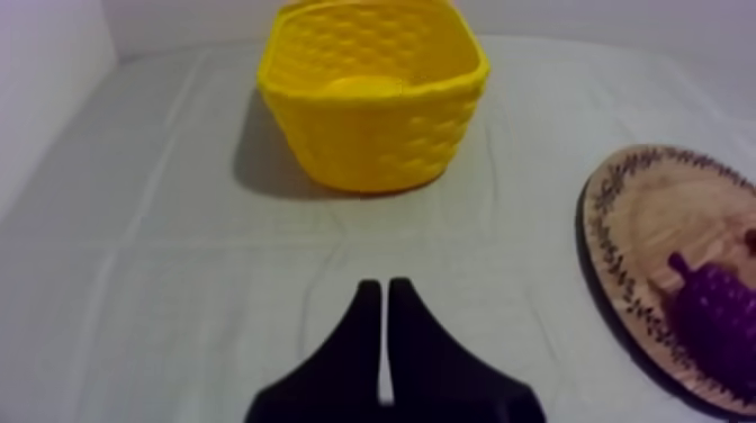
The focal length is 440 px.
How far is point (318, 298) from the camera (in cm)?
32.3
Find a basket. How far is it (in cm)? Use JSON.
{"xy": [371, 114], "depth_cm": 31.8}
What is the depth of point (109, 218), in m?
0.39
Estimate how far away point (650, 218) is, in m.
0.37
